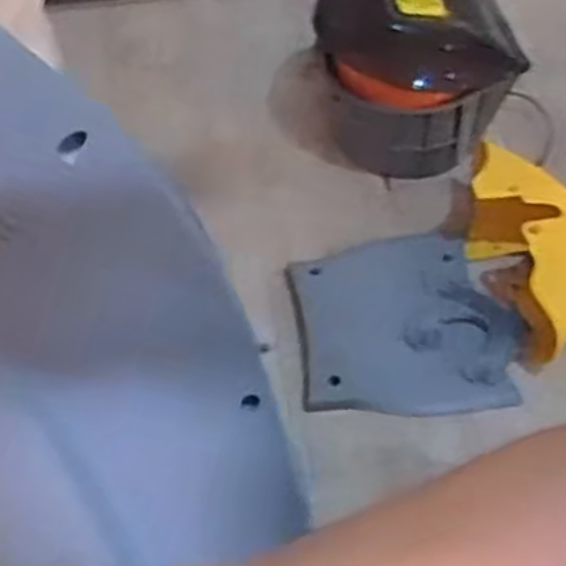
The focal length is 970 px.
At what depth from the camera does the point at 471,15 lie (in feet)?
5.072

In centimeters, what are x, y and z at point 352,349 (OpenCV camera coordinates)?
(8.8, 8.5, 123.0)

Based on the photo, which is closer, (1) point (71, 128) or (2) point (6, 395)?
(1) point (71, 128)

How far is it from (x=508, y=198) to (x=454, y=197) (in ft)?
0.461

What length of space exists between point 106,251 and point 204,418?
0.148 m

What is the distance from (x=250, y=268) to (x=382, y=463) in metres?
0.393

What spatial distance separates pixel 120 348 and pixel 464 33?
107.6cm

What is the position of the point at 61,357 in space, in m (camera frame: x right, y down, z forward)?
(-0.114, 0.039, 0.505)

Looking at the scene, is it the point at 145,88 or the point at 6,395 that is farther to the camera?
the point at 145,88

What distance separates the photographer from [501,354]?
119.9 centimetres

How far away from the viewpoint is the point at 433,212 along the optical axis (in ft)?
4.694

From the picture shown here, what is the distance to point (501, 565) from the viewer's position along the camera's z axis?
13.15 inches

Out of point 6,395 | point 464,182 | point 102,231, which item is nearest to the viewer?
point 102,231

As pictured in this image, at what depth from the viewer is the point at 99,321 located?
1.645 ft

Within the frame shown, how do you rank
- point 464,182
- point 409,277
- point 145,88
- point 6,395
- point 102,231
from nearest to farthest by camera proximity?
point 102,231 < point 6,395 < point 409,277 < point 464,182 < point 145,88

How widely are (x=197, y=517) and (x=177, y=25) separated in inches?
57.37

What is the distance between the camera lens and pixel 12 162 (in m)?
0.393

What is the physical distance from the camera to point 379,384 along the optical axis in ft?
3.902

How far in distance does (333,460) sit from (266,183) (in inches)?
19.55

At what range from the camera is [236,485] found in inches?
24.28

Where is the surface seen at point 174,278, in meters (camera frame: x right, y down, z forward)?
(-0.056, -0.002, 0.506)

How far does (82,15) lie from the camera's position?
6.111 ft
